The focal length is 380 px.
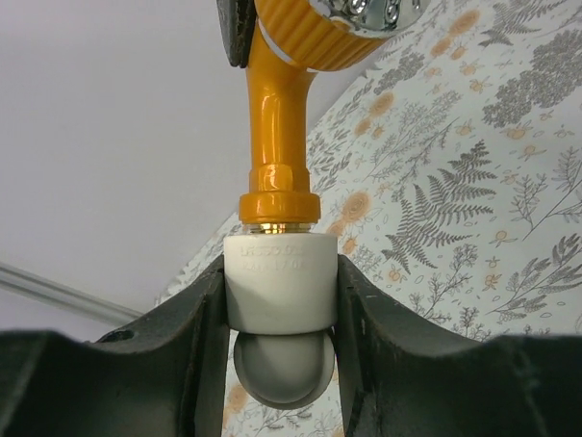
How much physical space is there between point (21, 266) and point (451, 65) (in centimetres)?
78.1

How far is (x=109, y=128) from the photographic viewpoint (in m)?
0.59

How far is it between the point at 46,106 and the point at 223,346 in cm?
58.6

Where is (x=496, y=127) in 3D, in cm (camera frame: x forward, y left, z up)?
(38.3, -21.1, 9.3)

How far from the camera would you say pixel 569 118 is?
1.086ft

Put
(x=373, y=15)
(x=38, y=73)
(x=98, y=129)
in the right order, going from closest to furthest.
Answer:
(x=373, y=15) → (x=38, y=73) → (x=98, y=129)

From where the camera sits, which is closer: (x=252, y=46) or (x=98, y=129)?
(x=252, y=46)

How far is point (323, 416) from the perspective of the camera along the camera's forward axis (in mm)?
368

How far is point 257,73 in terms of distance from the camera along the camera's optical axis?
11.8 centimetres

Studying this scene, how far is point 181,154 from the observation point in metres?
0.64

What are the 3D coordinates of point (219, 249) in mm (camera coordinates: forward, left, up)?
(698, 132, -58)

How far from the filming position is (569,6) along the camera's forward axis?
38.9cm

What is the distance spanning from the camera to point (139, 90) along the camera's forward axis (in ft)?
1.88

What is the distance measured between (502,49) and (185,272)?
64.1 centimetres

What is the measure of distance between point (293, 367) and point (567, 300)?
25.2cm

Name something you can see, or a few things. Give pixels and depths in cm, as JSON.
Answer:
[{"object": "chrome-capped knob", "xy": [362, 4], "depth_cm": 8.4}, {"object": "white end fitting", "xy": [280, 278], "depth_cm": 11.3}]

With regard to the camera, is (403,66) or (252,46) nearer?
(252,46)

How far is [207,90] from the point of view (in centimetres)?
59.7
